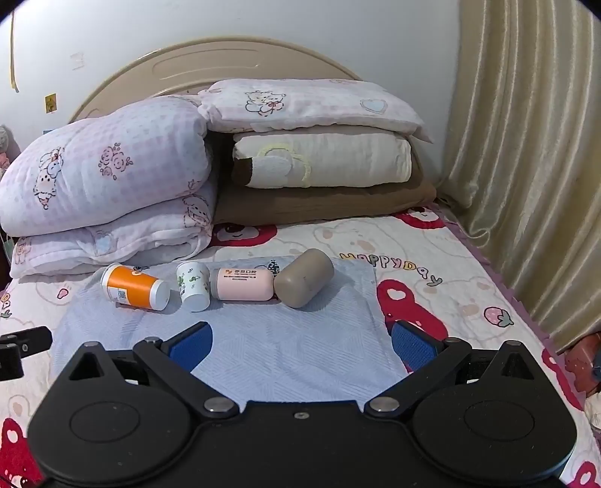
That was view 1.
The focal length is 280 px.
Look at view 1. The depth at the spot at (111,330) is 45.7 cm.
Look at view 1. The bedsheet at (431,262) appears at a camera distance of 67.2 cm.
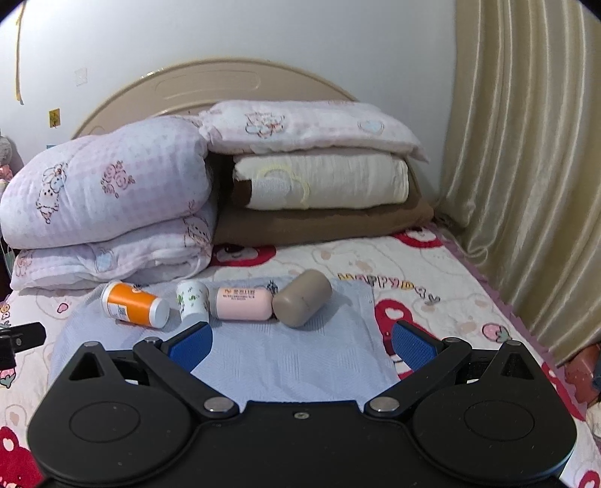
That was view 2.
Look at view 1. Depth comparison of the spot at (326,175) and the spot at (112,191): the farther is the spot at (326,175).
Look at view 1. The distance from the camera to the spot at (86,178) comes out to 46.0 cm.
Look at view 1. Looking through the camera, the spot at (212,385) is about 39.8 cm away.
